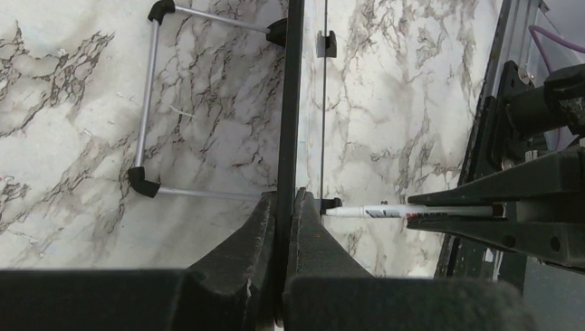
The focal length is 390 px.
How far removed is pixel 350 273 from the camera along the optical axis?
3.08 inches

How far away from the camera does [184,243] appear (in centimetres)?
28.9

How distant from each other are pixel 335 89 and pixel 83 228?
0.26 meters

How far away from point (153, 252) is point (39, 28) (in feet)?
0.56

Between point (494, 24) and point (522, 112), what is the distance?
0.17 metres

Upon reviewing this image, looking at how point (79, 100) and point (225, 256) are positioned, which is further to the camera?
point (79, 100)

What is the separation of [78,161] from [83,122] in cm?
2.7

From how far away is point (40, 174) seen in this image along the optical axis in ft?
0.82

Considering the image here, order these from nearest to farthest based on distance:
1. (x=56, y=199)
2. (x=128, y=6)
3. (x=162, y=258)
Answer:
(x=56, y=199)
(x=162, y=258)
(x=128, y=6)

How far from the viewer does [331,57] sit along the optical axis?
385 mm

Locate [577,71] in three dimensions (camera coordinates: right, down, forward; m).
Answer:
(0.208, -0.068, 0.274)

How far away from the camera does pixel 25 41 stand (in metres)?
0.26

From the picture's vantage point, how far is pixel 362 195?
38.4cm

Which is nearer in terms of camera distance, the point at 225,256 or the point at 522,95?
the point at 225,256

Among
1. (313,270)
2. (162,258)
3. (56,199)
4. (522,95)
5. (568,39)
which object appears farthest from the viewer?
(568,39)

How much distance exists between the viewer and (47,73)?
0.26 meters

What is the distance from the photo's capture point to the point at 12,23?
0.848ft

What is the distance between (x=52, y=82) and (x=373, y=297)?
293mm

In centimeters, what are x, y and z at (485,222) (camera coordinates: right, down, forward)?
(12.1, 3.6, 24.1)

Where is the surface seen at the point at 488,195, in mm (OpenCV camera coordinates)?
(122, 19, 240)

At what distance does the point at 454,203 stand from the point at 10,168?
28.4 centimetres

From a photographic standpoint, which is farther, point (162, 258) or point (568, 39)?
point (568, 39)

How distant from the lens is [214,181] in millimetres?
309
